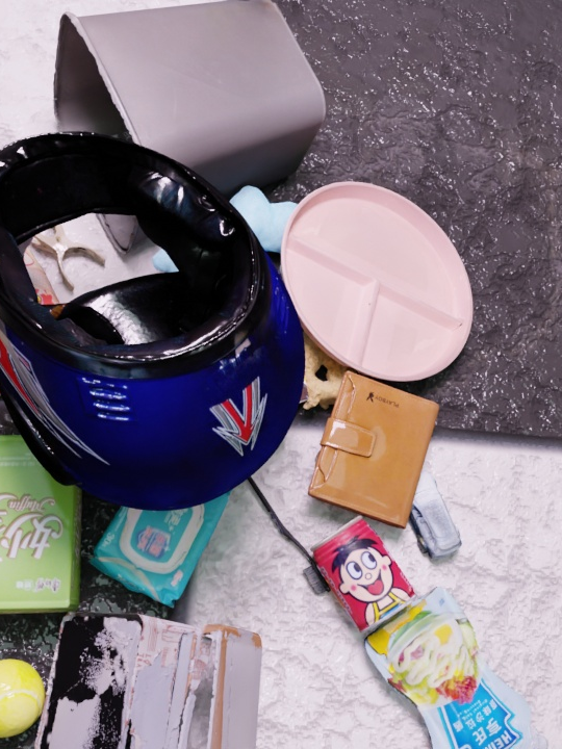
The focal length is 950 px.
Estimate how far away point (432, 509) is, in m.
0.94
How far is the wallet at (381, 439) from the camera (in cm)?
94.3
